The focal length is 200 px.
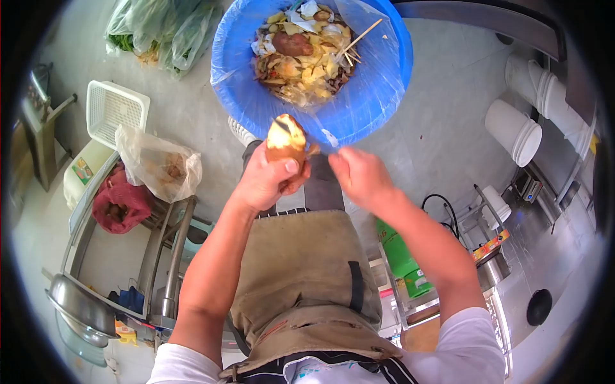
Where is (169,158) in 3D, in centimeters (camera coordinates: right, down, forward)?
(-72.2, -14.6, 82.9)

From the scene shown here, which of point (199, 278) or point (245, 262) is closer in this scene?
point (199, 278)

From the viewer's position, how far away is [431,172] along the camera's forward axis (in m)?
1.208

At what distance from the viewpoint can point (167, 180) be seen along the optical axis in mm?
834

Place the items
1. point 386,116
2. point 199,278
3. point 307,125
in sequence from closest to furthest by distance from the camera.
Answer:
1. point 199,278
2. point 386,116
3. point 307,125

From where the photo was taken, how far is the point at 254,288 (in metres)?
0.395

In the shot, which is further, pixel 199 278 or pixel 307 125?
pixel 307 125

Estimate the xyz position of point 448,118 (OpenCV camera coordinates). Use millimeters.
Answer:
(817, -401, 892)

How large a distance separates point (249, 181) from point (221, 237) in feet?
0.309

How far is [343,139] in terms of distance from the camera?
1.478 feet

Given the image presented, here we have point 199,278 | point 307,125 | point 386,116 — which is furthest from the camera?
point 307,125

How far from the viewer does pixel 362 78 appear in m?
0.482

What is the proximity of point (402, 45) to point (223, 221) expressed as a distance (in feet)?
1.559

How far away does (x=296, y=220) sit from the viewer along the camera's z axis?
19.63 inches

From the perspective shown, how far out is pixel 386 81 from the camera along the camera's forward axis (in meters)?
0.399

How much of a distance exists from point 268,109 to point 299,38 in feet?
0.682

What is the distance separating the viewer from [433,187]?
132.8cm

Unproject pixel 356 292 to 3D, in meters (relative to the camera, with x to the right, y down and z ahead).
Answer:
(0.107, 0.238, 0.388)

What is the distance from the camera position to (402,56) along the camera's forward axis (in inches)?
12.48

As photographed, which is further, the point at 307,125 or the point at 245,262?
the point at 307,125

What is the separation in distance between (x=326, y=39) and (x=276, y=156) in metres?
0.407

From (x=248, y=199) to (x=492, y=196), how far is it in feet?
8.746

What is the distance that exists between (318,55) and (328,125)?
0.646 feet
